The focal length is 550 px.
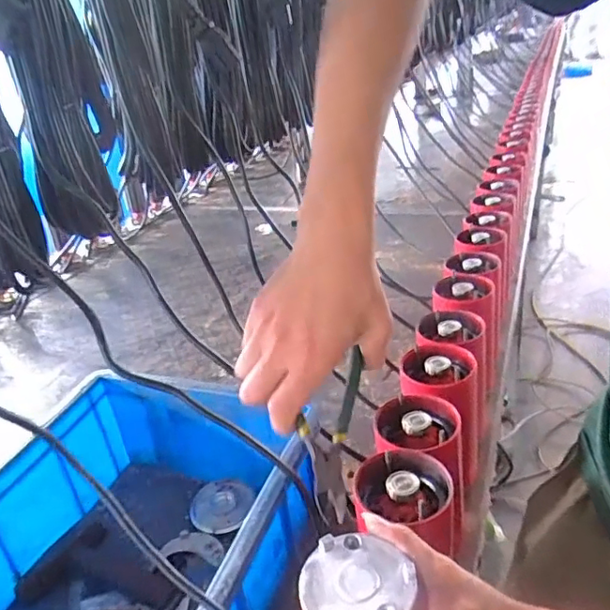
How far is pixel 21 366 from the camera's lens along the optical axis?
1.012 m

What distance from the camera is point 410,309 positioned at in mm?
1021

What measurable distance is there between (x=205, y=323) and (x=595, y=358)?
5.995ft

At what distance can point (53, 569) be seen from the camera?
584 millimetres

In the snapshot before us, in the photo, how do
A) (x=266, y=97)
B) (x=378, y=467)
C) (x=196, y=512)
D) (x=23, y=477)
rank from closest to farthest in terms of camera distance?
(x=378, y=467)
(x=23, y=477)
(x=196, y=512)
(x=266, y=97)

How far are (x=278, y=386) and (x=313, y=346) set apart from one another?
0.041 meters

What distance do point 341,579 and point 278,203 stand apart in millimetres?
1457

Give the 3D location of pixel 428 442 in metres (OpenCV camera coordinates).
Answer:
(0.112, 0.125, 0.498)

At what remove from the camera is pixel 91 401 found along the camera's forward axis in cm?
65.1

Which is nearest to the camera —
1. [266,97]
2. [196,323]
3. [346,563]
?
[346,563]

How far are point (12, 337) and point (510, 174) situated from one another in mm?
1084

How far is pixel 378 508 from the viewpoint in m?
0.445

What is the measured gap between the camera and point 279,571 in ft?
1.674

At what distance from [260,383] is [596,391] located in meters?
2.023

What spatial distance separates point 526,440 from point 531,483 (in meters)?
0.146

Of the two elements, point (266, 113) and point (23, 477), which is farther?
point (266, 113)

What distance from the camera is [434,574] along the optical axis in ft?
1.189

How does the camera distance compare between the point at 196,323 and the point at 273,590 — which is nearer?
the point at 273,590

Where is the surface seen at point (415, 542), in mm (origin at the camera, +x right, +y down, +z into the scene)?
(76, 165, 378)

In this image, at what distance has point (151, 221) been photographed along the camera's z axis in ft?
5.445

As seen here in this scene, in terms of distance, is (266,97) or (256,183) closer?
(266,97)

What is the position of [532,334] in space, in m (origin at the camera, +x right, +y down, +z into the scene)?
(1.020, 0.132, 2.448)

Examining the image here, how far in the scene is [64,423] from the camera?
62.0 cm
